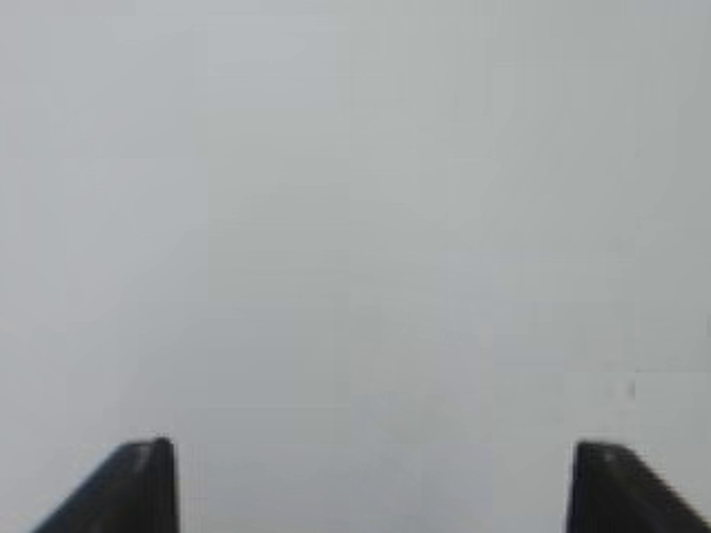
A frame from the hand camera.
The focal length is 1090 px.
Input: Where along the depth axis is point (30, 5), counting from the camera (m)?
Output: 0.412
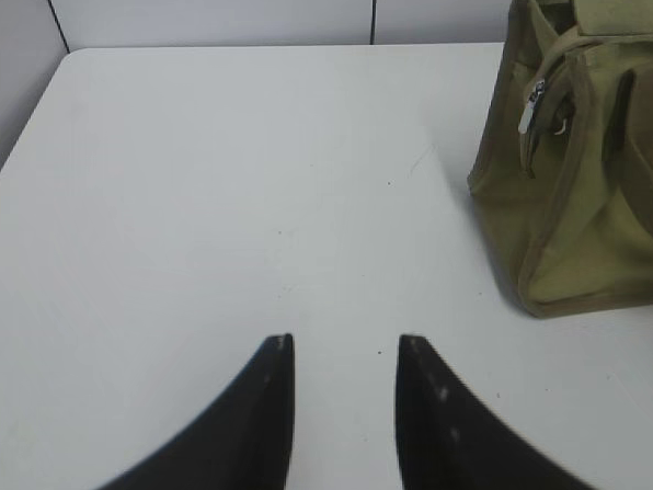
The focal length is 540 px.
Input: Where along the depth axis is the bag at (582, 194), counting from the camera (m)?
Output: 0.371
